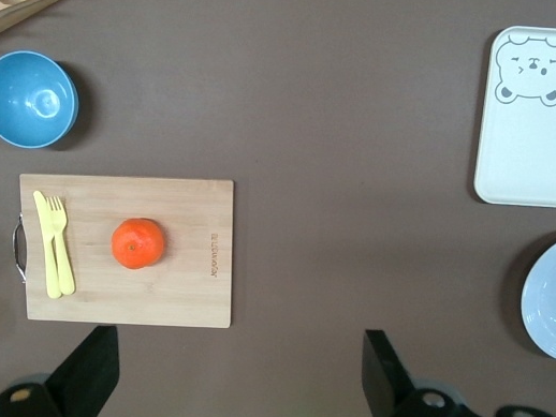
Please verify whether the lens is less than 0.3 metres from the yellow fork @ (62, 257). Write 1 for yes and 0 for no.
0

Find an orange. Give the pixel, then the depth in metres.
(140, 242), 0.592 metres

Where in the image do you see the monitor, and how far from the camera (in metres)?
I don't see the monitor anywhere in the frame.

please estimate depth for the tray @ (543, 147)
The range from the camera to the tray @ (543, 147) is 0.641 metres.

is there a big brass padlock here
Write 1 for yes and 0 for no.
0

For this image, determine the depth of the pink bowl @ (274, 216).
I can't spot any pink bowl.

